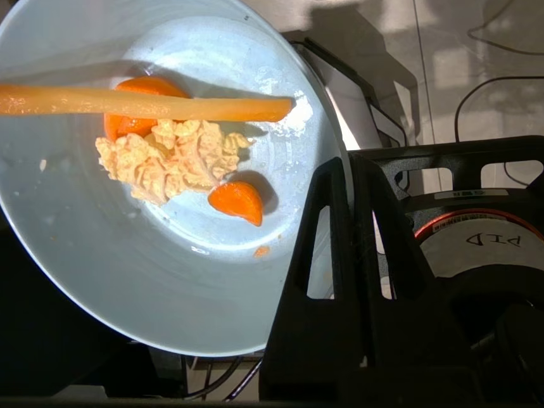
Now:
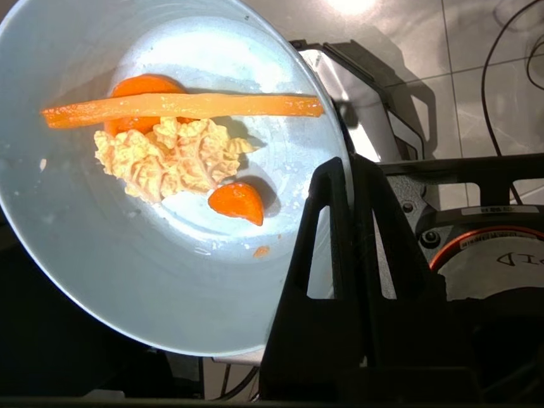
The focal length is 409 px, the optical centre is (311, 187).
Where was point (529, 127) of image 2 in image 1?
hidden
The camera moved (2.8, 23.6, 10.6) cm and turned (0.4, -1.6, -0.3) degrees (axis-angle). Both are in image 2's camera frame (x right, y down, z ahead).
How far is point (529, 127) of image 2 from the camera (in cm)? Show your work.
Same point in image 1: hidden, so can't triangulate
Estimated depth: about 102.8 cm
